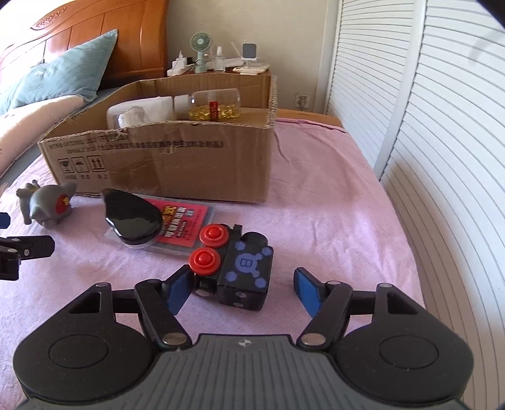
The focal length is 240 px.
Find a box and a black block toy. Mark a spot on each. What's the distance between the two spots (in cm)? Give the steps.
Box: at (218, 161), depth ≈ 18.3 cm
Black block toy: at (232, 268), depth ≈ 12.3 cm
Gap across the image ≈ 7.2 cm
Depth gap = 18.3 − 12.3 = 6.0 cm
Straight-line distance = √(gap across the image² + depth gap²) = √(7.2² + 6.0²) = 9.4 cm
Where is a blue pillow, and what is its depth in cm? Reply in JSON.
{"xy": [76, 73], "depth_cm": 70.0}
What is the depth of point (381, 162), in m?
0.54
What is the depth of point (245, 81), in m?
0.35
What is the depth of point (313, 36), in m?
0.93
